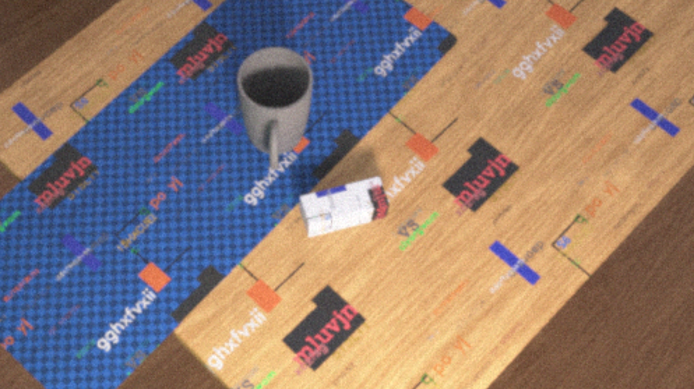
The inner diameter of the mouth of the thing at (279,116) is 80 mm.
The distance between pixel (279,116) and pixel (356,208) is 141 mm.
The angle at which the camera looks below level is 63 deg.
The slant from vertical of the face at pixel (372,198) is 90 deg.
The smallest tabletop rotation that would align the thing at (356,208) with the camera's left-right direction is 17 deg.
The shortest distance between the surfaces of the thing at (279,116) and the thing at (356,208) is 43 mm.
